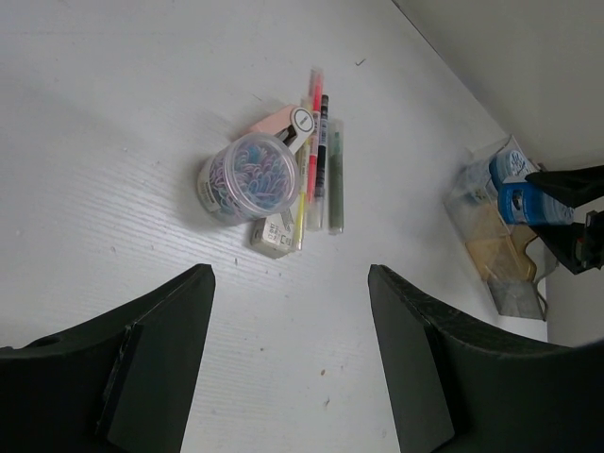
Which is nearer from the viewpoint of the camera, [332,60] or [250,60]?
[250,60]

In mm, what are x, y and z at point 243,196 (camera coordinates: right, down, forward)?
(-41, -23, 244)

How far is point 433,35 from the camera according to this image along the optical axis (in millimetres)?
570

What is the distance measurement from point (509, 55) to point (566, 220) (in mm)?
315

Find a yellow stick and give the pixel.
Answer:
(300, 202)

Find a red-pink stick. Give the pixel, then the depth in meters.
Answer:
(317, 95), 0.367 meters

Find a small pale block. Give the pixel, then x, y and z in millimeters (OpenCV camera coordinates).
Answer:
(275,235), at (-24, 3, 302)

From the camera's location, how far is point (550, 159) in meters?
0.806

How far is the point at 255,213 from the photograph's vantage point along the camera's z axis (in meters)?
0.253

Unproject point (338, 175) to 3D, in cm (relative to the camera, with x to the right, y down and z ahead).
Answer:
(3.3, -5.6, 36.3)

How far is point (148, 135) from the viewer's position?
258 mm

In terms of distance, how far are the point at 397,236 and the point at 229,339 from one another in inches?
9.42

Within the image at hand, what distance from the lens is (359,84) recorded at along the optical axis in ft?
1.398

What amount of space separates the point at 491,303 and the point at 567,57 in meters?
0.396

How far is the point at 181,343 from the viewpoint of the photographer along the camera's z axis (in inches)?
4.37

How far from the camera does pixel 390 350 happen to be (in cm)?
11.3

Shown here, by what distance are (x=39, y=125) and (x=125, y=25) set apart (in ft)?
0.322

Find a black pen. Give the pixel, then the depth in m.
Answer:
(321, 132), 0.364 m

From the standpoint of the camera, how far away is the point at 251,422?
0.914 feet

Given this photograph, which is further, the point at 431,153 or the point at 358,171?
the point at 431,153

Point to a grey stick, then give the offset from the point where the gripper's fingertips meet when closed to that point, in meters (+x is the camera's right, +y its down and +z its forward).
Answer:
(337, 184), offset (0.038, -0.062, 0.211)

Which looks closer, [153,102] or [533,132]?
[153,102]
